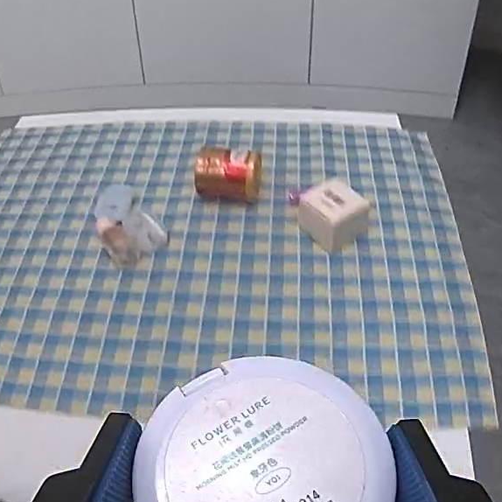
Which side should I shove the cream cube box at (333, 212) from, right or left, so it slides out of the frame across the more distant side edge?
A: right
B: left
A

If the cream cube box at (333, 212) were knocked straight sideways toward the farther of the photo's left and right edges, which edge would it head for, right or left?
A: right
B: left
B

